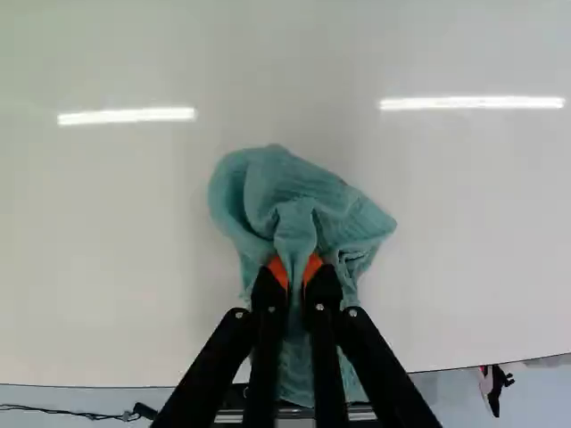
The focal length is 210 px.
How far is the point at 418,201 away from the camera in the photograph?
0.697 feet

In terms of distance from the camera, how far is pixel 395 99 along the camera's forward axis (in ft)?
0.665

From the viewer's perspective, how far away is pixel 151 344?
0.225 meters

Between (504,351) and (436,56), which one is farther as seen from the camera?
(504,351)

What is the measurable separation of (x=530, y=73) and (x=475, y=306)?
0.799ft

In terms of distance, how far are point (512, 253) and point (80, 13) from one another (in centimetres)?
50.1

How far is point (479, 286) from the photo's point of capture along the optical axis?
22.3cm

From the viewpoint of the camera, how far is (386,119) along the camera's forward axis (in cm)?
20.4

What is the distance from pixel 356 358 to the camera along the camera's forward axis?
110 mm

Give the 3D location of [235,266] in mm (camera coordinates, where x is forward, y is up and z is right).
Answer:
(218, -45, -59)

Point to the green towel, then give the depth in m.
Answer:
[276,192], 0.182 m

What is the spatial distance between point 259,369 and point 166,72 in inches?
10.06

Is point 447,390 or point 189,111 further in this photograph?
point 447,390

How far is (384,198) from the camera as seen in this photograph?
212 mm

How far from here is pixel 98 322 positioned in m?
0.222

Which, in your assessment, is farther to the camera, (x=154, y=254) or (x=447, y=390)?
(x=447, y=390)

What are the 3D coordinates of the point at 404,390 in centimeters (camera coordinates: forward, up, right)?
(8.5, -6.8, 4.5)
